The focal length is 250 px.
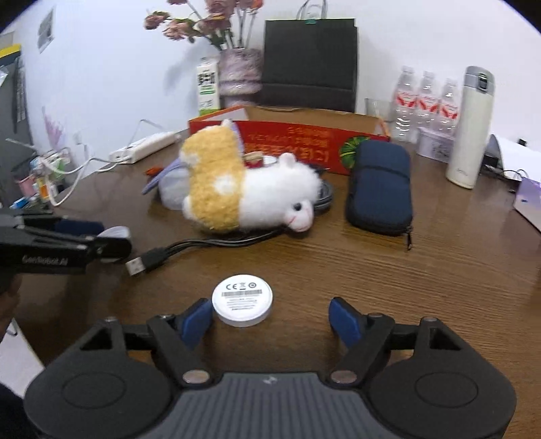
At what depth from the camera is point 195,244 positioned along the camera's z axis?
21.8 cm

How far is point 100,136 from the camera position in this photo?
110.6cm

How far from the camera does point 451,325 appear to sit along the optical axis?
148 millimetres

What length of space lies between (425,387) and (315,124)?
0.590 meters

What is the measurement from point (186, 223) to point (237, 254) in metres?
0.076

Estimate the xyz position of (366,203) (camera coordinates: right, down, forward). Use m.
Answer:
(0.095, -0.038, 0.241)

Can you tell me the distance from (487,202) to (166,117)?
3.671ft

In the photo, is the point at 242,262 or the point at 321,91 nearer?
the point at 242,262

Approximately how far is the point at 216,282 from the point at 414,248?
7.43 inches

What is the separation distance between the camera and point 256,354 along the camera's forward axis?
0.461ft

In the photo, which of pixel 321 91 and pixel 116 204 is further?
pixel 321 91

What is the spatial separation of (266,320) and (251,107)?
0.559 metres

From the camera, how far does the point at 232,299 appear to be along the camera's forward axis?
0.525ft

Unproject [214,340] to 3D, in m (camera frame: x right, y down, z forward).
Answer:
(-0.037, 0.063, 0.148)

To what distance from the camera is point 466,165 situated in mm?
350

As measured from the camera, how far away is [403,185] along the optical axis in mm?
245

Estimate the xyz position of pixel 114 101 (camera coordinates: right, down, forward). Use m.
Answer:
(-0.806, -0.705, 0.945)

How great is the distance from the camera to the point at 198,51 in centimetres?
70.1

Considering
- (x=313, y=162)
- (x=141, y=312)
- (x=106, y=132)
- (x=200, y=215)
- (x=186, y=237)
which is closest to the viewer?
(x=141, y=312)

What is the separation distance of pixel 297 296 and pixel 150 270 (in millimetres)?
123

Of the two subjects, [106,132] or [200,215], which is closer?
[200,215]

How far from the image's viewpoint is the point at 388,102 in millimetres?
600

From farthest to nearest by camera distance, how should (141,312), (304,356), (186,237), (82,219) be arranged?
(82,219)
(186,237)
(141,312)
(304,356)
